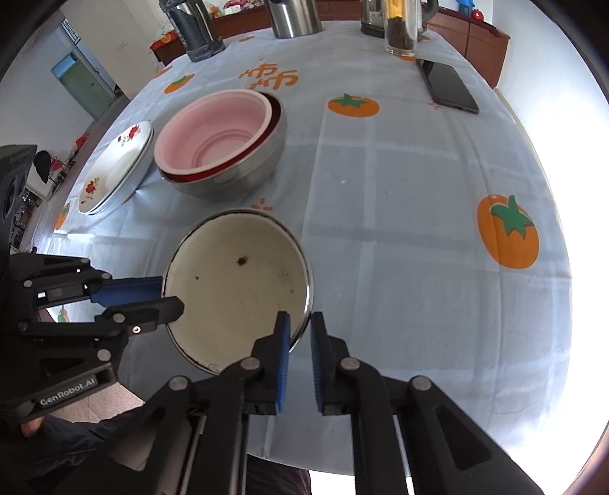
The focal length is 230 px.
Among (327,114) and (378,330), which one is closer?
(378,330)

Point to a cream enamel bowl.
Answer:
(236,289)

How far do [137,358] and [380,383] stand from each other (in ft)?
0.769

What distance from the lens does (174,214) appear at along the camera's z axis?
233mm

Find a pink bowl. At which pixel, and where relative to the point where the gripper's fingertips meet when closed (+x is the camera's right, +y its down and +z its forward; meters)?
(216,133), offset (-0.092, -0.179, 0.094)

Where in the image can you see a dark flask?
[194,30]

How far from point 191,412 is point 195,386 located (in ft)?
0.034

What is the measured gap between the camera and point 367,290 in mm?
167

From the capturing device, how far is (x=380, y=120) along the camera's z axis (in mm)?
222

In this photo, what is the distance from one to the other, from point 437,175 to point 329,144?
4.48 inches

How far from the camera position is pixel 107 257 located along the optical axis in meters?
0.243

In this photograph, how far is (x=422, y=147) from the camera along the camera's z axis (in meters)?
0.199

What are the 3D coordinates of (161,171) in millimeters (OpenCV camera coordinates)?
(-122, -80, 171)

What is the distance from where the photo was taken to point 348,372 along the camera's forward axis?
0.248ft

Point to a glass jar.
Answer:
(401, 27)

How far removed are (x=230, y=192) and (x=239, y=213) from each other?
47 mm

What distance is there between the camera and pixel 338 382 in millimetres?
76

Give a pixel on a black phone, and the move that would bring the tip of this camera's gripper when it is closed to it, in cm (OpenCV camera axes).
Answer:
[449, 88], offset (22.8, -29.6, 9.2)

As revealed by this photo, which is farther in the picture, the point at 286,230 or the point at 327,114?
the point at 327,114

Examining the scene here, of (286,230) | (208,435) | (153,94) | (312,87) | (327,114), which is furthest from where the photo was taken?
(153,94)

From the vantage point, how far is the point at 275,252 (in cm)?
16.4

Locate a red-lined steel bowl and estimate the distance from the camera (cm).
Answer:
[243, 178], 17.6 cm

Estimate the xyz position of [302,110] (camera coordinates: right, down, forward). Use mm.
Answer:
(6, -189, 250)
